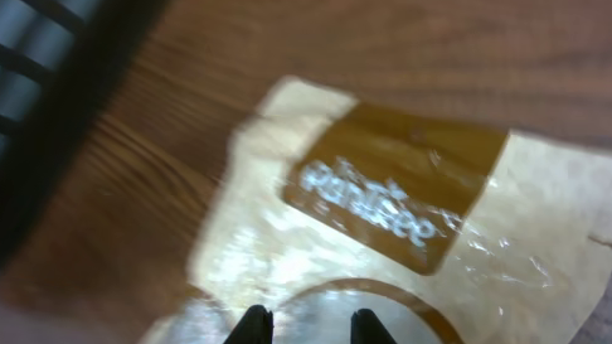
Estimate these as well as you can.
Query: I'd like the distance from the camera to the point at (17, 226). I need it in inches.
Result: 11.4
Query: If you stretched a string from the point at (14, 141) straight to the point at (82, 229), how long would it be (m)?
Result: 0.069
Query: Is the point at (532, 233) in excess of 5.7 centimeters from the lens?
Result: yes
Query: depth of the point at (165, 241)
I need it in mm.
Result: 224
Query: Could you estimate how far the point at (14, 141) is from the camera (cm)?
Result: 26.2
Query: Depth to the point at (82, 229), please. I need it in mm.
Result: 263
